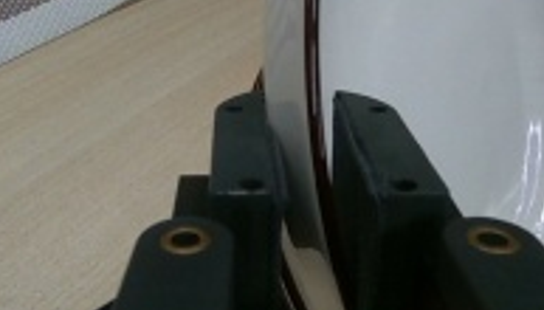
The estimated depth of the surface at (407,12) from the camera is 16 cm.
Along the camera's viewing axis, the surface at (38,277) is 16 cm out.
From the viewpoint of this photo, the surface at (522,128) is 20 cm away.
